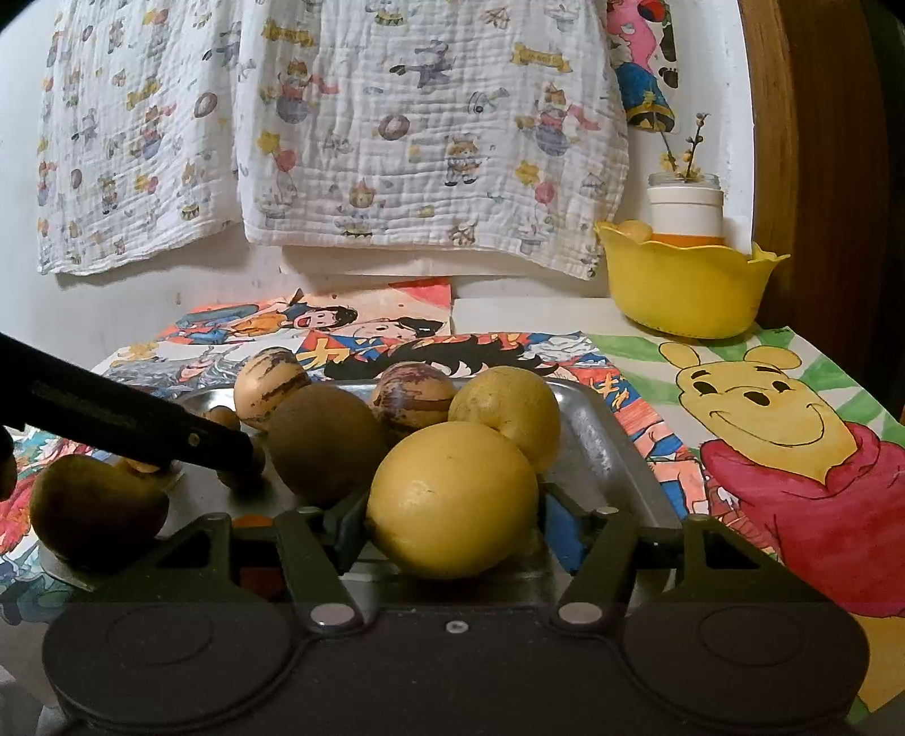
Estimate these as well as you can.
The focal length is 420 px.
[request] Would the large yellow lemon seen at (453, 494) make it through a 9 centimetres-wide passage?
[reply] yes
[request] How far do you reckon the dark brown fruit seen at (325, 438) is from the white-capped jar seen at (686, 210)? I need it in cm. Roughly is fine. Don't use digits.
[reply] thirty-seven centimetres
[request] Let me know the depth of the large yellow lemon seen at (453, 494). I need it in cm. Roughly is fine. Don't use digits.
[reply] twelve centimetres
